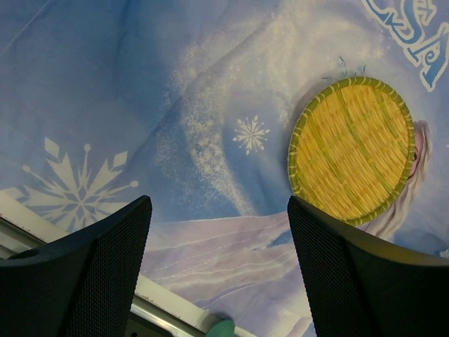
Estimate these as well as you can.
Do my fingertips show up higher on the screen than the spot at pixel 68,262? Yes.
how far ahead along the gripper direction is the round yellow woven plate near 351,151 147 mm forward.
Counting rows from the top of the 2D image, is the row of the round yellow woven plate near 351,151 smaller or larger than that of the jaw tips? The row number is smaller for the round yellow woven plate near 351,151.
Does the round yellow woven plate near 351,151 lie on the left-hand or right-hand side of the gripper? For the round yellow woven plate near 351,151, it's right.
